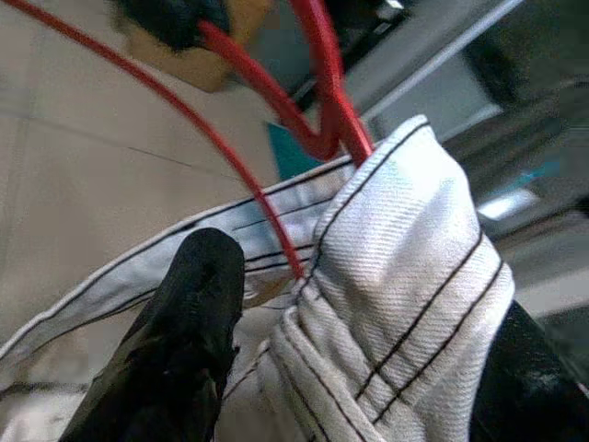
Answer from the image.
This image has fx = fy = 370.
**distance from camera to the point at column 47, row 167?**
roughly 87.6 centimetres

**What's the z-distance of the point at column 25, row 191 from the camera?**
roughly 84.4 centimetres

**Kindly provide the distance between the point at column 42, row 105 and the point at column 47, row 167.**
roughly 15.8 centimetres

**Estimate depth: the point at column 42, row 105.**
roughly 90.1 centimetres

